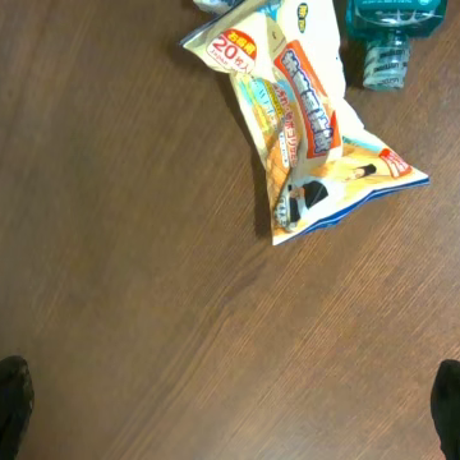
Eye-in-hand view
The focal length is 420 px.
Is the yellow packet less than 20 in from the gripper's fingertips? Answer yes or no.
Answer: yes
